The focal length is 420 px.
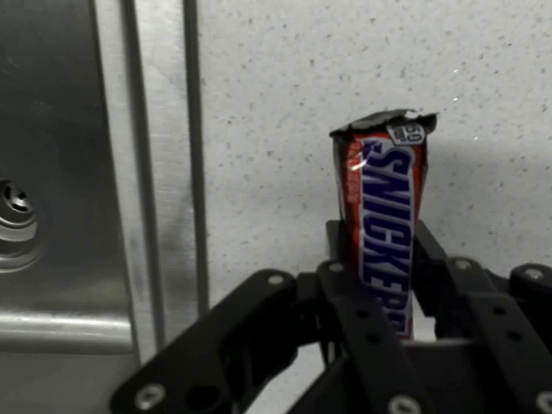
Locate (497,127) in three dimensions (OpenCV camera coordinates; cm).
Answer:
(12.2, -4.4, 22.4)

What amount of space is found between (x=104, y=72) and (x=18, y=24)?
46 millimetres

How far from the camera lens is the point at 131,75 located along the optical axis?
22.1 centimetres

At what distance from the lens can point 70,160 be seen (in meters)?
0.244

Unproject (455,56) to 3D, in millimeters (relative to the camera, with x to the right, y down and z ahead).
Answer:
(93, -78, 211)

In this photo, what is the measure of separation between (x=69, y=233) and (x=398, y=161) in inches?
8.33

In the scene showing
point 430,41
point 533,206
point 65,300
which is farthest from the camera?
point 65,300

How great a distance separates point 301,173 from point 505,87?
0.118 meters

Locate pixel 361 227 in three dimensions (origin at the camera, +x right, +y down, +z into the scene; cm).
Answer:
(2.9, 0.7, 13.9)

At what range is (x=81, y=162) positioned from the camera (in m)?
0.244

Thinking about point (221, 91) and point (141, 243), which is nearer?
point (221, 91)

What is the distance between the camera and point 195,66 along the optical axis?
0.217 m

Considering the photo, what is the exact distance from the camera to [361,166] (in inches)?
5.35

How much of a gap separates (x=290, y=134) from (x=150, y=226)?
100 millimetres

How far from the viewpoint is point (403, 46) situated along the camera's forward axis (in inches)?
8.27

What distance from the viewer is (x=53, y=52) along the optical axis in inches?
8.73

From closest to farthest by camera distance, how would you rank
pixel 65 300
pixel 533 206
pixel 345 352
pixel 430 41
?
pixel 345 352 → pixel 430 41 → pixel 533 206 → pixel 65 300

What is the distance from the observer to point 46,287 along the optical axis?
0.916ft

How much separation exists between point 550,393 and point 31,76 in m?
0.256

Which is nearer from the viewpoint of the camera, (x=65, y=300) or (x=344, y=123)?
(x=344, y=123)

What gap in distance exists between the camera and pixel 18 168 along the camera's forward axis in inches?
9.78

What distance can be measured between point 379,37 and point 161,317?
0.216 m

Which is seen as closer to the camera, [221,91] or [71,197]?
[221,91]
